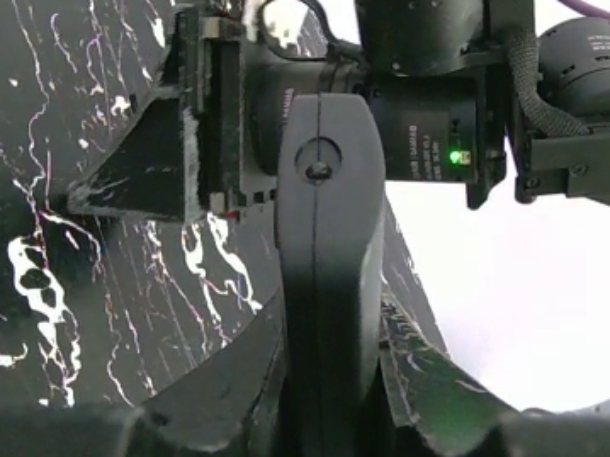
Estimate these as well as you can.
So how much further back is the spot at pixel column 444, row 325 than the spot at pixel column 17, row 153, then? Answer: The range offset of the spot at pixel column 444, row 325 beyond the spot at pixel column 17, row 153 is 21.4 inches.
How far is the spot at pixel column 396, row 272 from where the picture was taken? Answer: The spot at pixel column 396, row 272 lies at roughly 30.1 inches from the camera.
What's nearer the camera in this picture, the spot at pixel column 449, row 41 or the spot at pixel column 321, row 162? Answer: Between the spot at pixel column 449, row 41 and the spot at pixel column 321, row 162, the one closer to the camera is the spot at pixel column 321, row 162.
